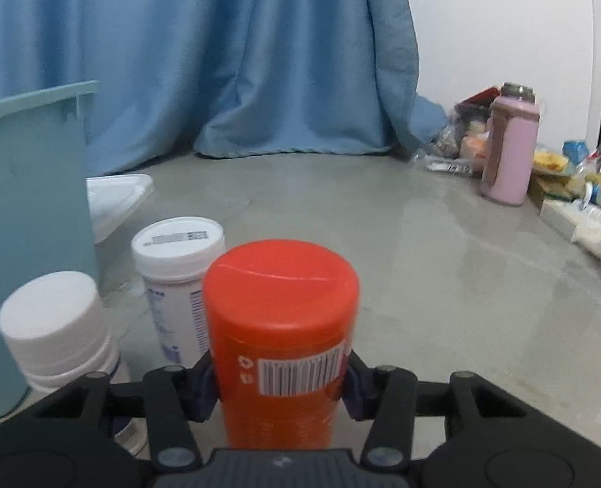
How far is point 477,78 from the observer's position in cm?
71.3

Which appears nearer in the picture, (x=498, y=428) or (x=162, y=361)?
(x=498, y=428)

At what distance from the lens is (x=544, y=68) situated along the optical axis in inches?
27.56

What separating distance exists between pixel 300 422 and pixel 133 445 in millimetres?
96

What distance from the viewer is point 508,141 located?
0.45 metres

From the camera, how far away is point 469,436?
56mm

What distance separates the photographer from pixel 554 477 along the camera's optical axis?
40mm

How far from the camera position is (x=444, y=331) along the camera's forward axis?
243 millimetres

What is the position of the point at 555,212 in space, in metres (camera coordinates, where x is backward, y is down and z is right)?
(-0.426, -0.052, 0.373)

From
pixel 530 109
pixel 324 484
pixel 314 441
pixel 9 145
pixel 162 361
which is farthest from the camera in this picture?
pixel 530 109

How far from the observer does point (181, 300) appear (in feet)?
0.57

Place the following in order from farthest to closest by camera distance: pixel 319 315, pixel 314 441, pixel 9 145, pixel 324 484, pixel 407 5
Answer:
pixel 407 5 → pixel 9 145 → pixel 314 441 → pixel 319 315 → pixel 324 484

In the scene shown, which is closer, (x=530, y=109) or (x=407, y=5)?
(x=530, y=109)

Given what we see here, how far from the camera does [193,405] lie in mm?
86

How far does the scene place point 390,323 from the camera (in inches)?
9.90

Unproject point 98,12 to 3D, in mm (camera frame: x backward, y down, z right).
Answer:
(-544, -498, -411)

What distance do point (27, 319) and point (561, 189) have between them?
0.69 m

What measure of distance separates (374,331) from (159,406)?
19.6 cm

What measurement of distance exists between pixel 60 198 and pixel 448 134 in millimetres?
733

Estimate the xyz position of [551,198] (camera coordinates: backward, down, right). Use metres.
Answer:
(-0.466, -0.079, 0.401)

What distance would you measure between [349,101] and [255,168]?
0.796 feet

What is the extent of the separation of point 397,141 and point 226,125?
1.152ft

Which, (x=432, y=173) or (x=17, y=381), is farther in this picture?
(x=432, y=173)
